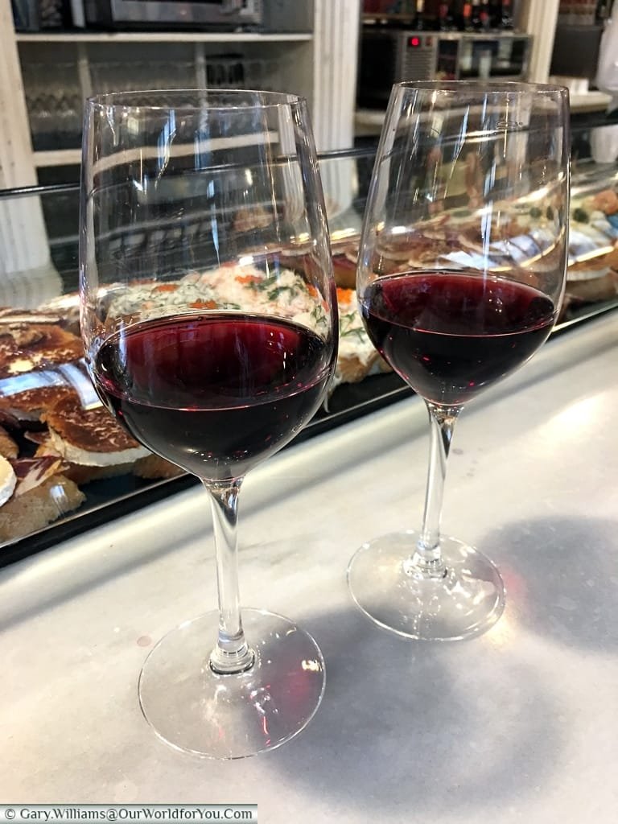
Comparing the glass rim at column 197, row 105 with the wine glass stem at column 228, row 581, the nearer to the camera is the glass rim.
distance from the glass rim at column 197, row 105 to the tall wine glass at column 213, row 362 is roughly 3.3 inches
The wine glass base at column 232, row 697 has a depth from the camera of 15.6 inches.
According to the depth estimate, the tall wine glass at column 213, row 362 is 13.7 inches from the camera.
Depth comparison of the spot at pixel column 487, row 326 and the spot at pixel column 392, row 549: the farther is the spot at pixel column 392, row 549.
